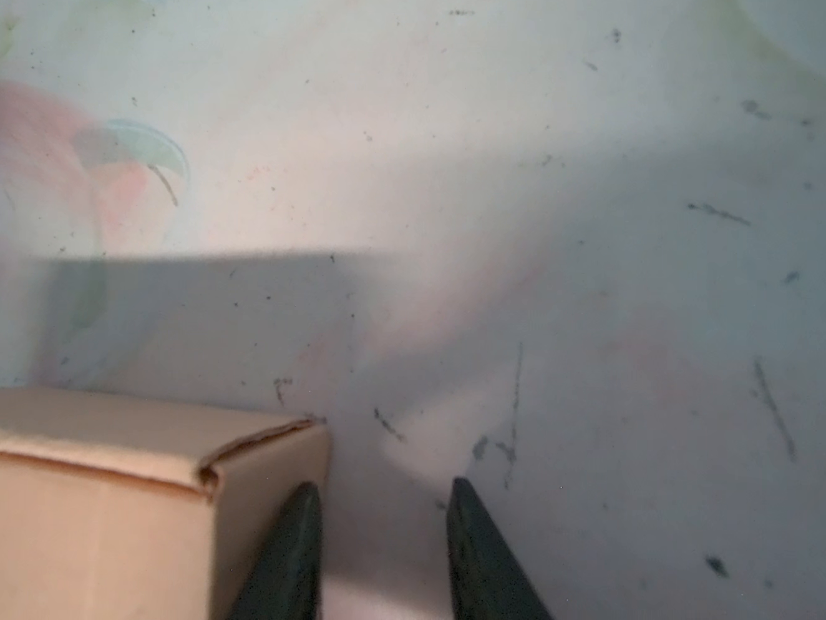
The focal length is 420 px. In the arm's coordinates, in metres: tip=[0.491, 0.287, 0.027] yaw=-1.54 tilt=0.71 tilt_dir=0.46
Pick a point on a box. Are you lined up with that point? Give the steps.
Box: pixel (37, 504)
Spot straight below the gripper: (386, 490)
Offset right in the picture ≈ -0.058 m
Offset up in the picture ≈ 0.005 m, ignoring height (the point only appears below the landing spot because of the viewpoint)
Picture right, in the arm's axes = (cos(yaw), sin(yaw)) = (cos(-1.54), sin(-1.54)) = (0.031, -1.000)
Picture up, in the arm's axes = (-sin(yaw), cos(yaw)) = (1.000, 0.031)
Move = offset right × picture right + offset up × picture up = -0.058 × (0.031, -1.000) + 0.005 × (1.000, 0.031) = (0.003, 0.058) m
New position = tip + move = (0.491, 0.287) + (0.003, 0.058) = (0.494, 0.345) m
Distance to move = √(0.003² + 0.058²) = 0.058 m
Lined up (within 0.02 m)? 0.058 ≥ 0.02, so no
